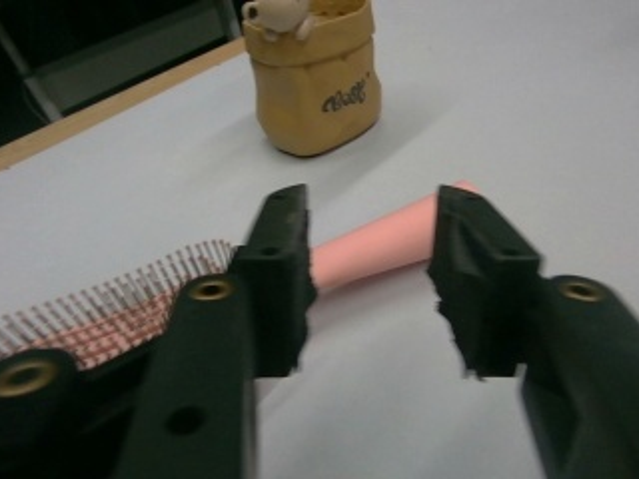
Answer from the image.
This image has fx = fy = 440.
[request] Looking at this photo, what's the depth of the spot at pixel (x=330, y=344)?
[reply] 18.0 centimetres
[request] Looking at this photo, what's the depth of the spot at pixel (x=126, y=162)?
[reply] 32.1 centimetres
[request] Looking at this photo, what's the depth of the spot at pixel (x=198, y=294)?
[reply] 7.8 centimetres
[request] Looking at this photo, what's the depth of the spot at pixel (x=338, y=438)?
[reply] 15.2 centimetres
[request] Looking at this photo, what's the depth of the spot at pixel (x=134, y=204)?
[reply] 27.9 centimetres
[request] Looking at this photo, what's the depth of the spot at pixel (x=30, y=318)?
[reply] 22.1 centimetres
